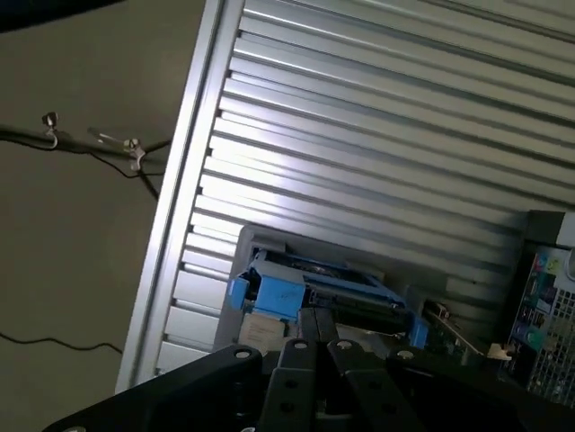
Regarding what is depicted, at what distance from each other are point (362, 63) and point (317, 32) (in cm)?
5.4

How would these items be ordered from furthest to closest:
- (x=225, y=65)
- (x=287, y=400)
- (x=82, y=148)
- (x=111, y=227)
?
1. (x=111, y=227)
2. (x=82, y=148)
3. (x=225, y=65)
4. (x=287, y=400)

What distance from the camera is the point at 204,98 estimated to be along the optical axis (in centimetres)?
35.7

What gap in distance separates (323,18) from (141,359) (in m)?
0.399

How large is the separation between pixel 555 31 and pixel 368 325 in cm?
35.8

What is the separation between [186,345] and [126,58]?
1137mm

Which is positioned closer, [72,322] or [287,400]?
[287,400]

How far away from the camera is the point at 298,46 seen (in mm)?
352

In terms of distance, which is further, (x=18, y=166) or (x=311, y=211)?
(x=18, y=166)

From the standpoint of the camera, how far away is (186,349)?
37.0cm

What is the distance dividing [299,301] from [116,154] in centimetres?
73.5

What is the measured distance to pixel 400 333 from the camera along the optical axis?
0.209 metres

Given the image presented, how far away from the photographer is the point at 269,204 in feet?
1.189

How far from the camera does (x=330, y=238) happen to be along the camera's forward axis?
0.364m

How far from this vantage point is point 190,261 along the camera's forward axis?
36.6cm

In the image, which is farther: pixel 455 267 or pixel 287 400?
pixel 455 267

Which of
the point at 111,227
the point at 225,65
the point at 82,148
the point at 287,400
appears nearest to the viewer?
the point at 287,400

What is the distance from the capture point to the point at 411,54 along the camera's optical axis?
35.1 cm

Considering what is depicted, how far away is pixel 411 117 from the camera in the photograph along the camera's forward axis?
0.355 meters

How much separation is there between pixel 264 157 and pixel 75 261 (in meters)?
1.137

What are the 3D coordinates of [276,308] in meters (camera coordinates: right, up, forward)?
(-0.006, -0.051, 0.203)

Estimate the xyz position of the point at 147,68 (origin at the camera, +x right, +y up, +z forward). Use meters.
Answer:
(-0.468, 0.507, 1.178)

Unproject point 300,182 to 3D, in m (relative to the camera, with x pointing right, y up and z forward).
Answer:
(0.014, 0.038, 0.360)
